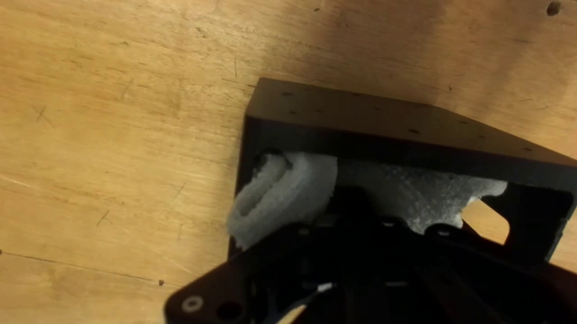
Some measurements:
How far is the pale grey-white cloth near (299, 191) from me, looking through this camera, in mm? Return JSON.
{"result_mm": 126}
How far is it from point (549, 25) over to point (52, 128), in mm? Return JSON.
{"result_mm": 367}
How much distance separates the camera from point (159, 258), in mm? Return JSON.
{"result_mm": 287}
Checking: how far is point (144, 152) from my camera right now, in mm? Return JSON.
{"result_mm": 254}
